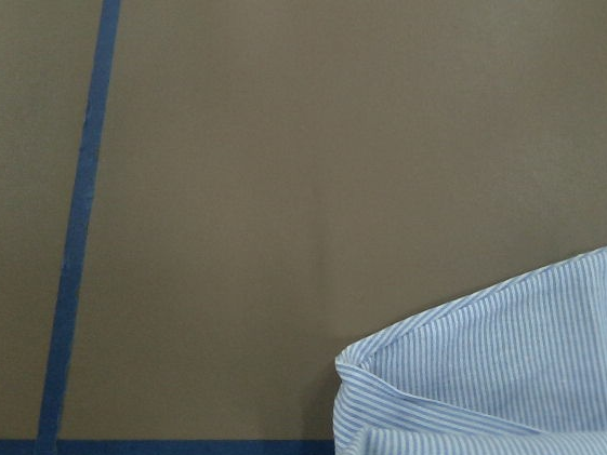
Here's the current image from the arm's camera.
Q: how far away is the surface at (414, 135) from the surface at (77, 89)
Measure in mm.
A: That's roughly 177 mm.
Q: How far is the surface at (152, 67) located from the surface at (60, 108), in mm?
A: approx 52 mm
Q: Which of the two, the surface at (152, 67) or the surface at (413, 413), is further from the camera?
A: The surface at (152, 67) is farther.
